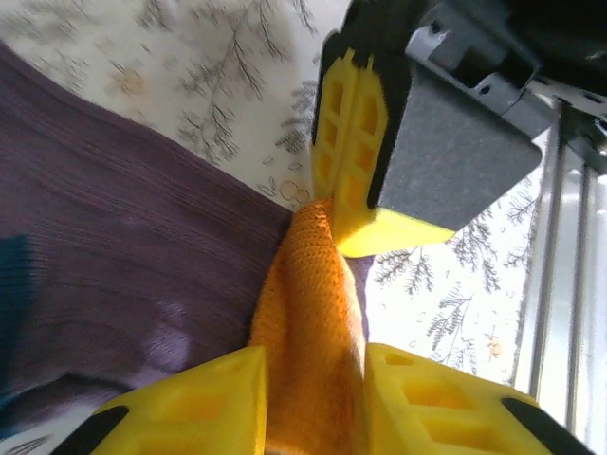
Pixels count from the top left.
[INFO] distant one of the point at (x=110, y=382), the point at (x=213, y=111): point at (x=213, y=111)
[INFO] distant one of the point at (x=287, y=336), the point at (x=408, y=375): point at (x=287, y=336)
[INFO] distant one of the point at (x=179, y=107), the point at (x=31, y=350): point at (x=179, y=107)
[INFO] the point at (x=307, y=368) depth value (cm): 10
